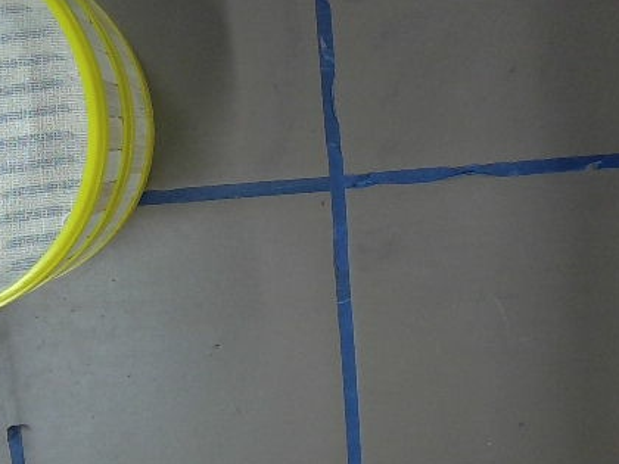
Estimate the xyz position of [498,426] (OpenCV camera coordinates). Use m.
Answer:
(0.140, 0.144, 0.499)

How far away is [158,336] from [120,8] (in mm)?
226

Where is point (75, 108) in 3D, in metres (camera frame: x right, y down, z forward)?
(-0.129, -0.068, 0.379)

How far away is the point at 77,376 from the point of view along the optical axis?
1.603 feet

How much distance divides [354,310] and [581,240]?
16.8 cm

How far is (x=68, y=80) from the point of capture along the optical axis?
376mm

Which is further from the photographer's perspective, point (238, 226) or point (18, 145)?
point (238, 226)

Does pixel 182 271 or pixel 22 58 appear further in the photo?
pixel 182 271

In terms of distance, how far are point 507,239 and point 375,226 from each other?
0.10m

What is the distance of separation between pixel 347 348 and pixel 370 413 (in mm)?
52

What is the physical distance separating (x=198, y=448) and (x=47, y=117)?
0.26 meters

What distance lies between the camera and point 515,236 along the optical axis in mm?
480

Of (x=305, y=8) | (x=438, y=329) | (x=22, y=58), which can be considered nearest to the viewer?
(x=22, y=58)

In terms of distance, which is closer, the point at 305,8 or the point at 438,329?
the point at 305,8

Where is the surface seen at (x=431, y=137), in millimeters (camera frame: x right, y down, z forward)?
(84, -65, 470)

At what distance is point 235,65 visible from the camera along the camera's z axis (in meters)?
0.46

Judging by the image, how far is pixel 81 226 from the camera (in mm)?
356

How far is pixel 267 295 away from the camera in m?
0.48

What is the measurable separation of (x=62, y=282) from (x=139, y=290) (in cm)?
5.4

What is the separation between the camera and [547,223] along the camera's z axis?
0.48 meters

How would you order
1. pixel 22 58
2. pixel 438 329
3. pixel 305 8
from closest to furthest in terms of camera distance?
pixel 22 58
pixel 305 8
pixel 438 329

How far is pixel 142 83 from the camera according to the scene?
44.4 centimetres

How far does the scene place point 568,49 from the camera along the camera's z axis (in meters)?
0.46
